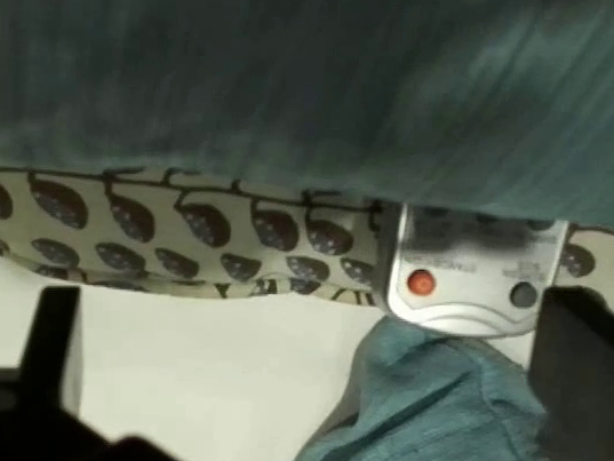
The range from the camera to pixel (542, 204) is 16.0 cm.
The distance from the camera to the teal pillow at (264, 34) is 11.9 cm.
From where the picture was taken, pixel (133, 408) is about 38.4 cm away.
